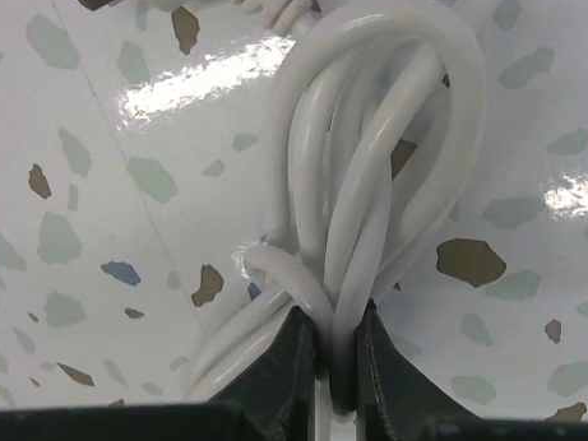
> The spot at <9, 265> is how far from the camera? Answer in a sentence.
Looking through the camera, the spot at <9, 265> is about 211 mm away.
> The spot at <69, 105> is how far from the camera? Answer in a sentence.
Looking through the camera, the spot at <69, 105> is about 174 mm away.
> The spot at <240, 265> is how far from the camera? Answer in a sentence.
Looking through the camera, the spot at <240, 265> is about 177 mm away.
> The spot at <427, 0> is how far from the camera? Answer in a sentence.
Looking through the camera, the spot at <427, 0> is about 120 mm away.
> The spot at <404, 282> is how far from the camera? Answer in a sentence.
Looking through the camera, the spot at <404, 282> is about 160 mm away.
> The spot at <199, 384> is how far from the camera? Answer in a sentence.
Looking through the camera, the spot at <199, 384> is about 197 mm away.
